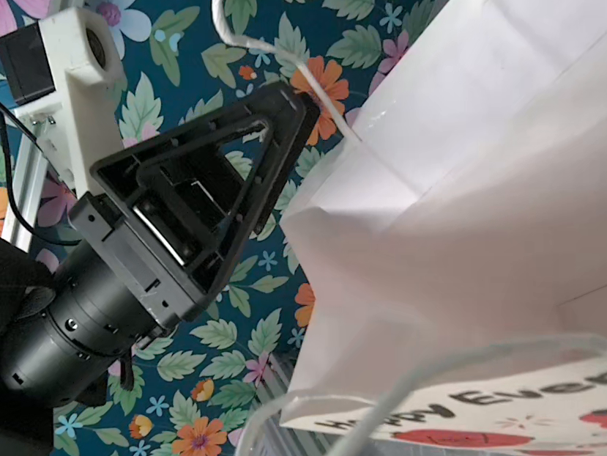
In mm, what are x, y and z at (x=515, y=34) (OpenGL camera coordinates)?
(76, 66, -192)

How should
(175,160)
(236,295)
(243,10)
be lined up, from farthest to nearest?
(236,295), (243,10), (175,160)

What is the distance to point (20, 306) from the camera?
0.235m

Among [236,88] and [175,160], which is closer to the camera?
[175,160]

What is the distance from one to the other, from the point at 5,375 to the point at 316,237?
6.91 inches

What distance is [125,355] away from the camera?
27.0 centimetres

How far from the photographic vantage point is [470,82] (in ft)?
0.682

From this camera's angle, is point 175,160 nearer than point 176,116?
Yes

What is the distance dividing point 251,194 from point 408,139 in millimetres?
81

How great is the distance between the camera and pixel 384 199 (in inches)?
9.89

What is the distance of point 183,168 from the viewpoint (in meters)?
0.220

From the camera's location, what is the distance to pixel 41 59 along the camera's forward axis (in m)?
0.225

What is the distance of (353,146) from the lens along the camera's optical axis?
0.240 meters

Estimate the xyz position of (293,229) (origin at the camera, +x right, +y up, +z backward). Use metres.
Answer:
(-0.006, -0.001, -0.255)

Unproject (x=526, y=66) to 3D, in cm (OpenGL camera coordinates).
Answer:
(8.4, 5.7, -19.9)

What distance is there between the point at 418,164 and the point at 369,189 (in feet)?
0.085

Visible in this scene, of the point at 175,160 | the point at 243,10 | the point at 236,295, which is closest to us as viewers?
the point at 175,160

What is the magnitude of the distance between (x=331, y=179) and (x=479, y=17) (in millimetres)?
92

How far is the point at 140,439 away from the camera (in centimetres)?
70.8

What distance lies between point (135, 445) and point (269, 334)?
0.256 metres

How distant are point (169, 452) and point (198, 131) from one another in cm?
67.7

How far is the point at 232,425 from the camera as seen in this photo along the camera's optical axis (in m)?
0.776

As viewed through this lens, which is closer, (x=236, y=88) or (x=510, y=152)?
(x=510, y=152)
